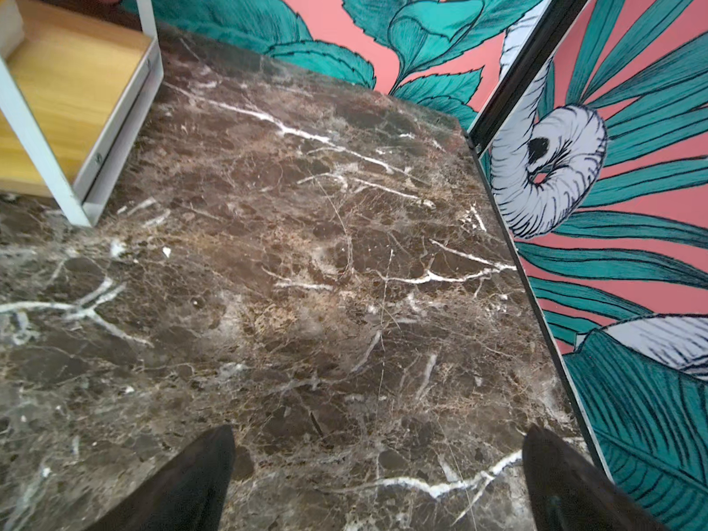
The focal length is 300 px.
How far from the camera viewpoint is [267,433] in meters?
0.19

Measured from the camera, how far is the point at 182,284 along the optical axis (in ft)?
0.76

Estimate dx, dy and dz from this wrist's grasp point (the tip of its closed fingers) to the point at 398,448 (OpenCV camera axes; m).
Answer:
(0.027, 0.070, 0.117)

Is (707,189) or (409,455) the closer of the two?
(409,455)

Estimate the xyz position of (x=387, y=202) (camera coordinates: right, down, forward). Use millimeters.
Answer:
(40, -67, 345)

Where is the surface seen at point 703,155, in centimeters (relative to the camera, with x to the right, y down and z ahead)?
(31.5, -9.3, 24.9)

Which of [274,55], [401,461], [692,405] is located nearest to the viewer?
[401,461]

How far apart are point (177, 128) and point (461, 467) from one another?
1.253 ft

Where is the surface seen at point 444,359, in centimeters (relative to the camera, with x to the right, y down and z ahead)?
(8.1, 7.9, 25.8)

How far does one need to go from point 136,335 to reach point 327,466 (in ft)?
0.48

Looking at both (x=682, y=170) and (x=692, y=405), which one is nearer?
(x=692, y=405)

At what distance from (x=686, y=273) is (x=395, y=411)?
0.950 feet

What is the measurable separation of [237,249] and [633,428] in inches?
16.17

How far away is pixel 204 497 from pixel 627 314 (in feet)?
1.27

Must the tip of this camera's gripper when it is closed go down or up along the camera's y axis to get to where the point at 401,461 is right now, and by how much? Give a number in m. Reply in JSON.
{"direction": "down", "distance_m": 0.077}

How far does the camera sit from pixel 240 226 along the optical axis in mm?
273

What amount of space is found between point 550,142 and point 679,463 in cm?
36.9

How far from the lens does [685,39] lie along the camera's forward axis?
0.897 feet

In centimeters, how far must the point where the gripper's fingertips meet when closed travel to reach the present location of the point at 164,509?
5.4

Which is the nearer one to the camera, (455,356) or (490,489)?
(490,489)

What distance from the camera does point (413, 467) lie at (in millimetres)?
206

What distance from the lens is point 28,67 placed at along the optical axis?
24.7cm

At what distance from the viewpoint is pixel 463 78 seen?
480 millimetres

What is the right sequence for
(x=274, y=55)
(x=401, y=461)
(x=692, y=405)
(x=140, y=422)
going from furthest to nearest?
(x=274, y=55), (x=692, y=405), (x=401, y=461), (x=140, y=422)

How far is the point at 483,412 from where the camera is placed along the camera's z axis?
24.1 centimetres

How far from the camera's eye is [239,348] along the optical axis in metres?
0.22

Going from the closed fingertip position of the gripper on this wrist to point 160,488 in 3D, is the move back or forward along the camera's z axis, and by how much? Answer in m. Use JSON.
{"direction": "back", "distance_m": 0.022}
